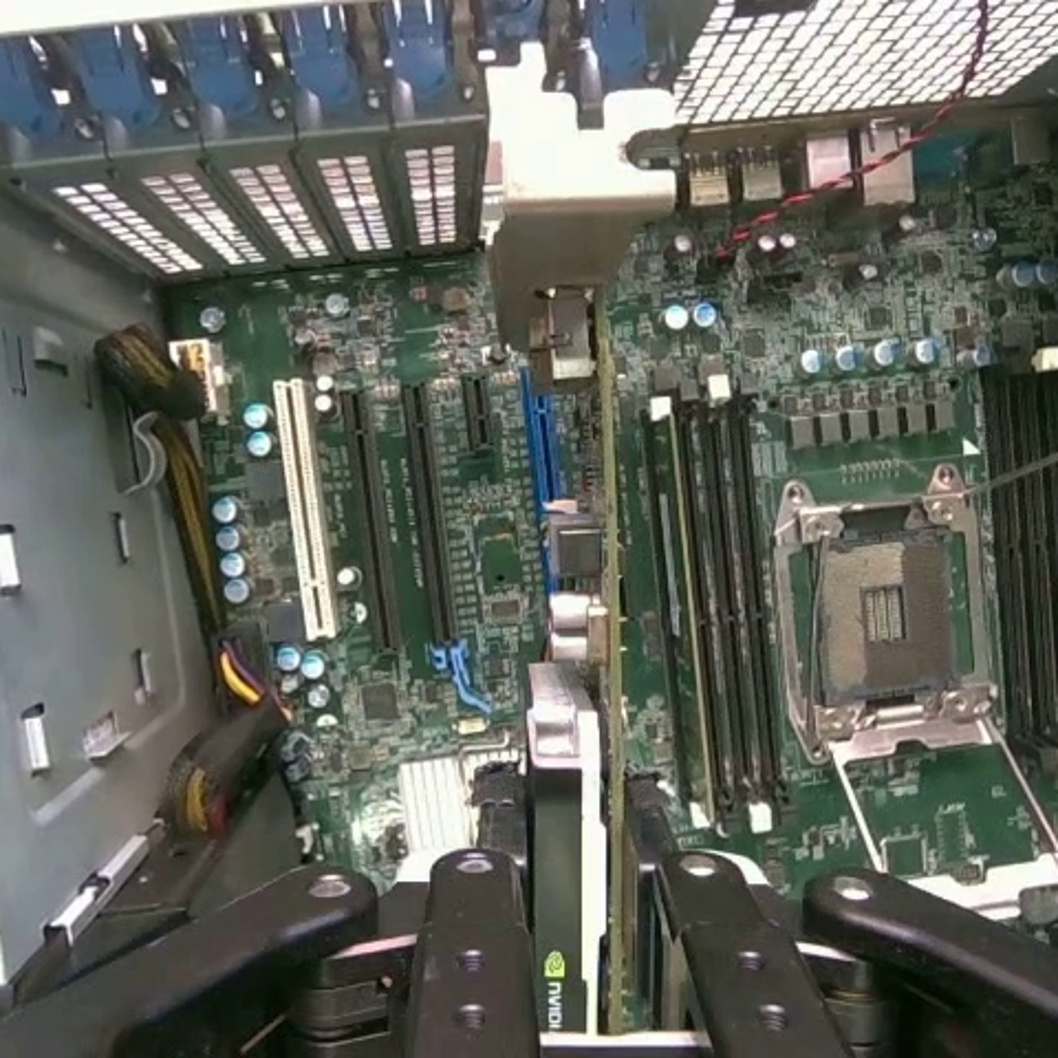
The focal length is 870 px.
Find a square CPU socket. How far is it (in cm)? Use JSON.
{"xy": [884, 600], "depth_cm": 31.1}
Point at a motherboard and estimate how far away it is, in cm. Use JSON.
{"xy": [825, 386], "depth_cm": 30.6}
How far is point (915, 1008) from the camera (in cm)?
9.3
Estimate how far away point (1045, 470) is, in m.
0.311
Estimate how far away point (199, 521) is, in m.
0.285
